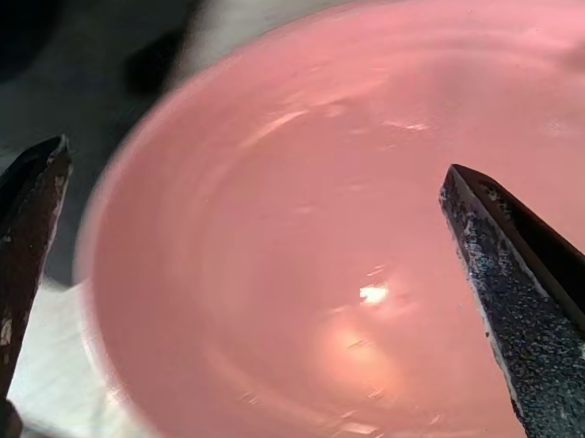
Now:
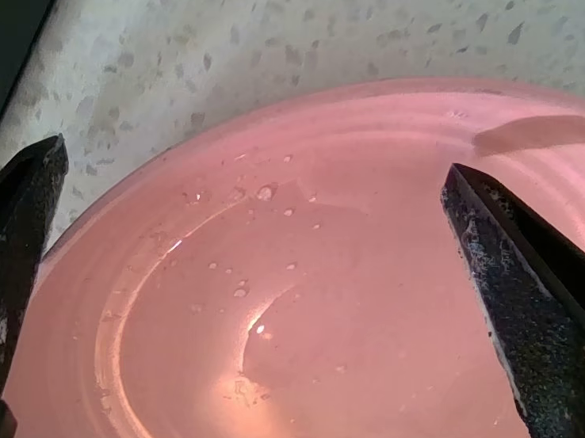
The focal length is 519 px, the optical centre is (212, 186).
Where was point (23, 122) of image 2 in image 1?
[180, 91]
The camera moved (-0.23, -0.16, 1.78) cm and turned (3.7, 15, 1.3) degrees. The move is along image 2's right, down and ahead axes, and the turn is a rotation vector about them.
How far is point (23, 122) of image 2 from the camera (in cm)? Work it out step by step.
In image 1: (180, 91)
Lens distortion: small
Corrected for the turn = (180, 91) rotated by (-3.7, -15, -1.3) degrees = (37, 124)
Shift in x = 37 − 23 = 14 px
Pixels from centre = 37 − 212 = -175 px
Depth = (focal length × move right − pixels from centre × move ahead) ÷ shift = (519 × (-0.23) − (-175) × 1.78) ÷ 14 = (-119.37 − (-311.5)) ÷ 14 = 192.13 ÷ 14 = 13.7 cm
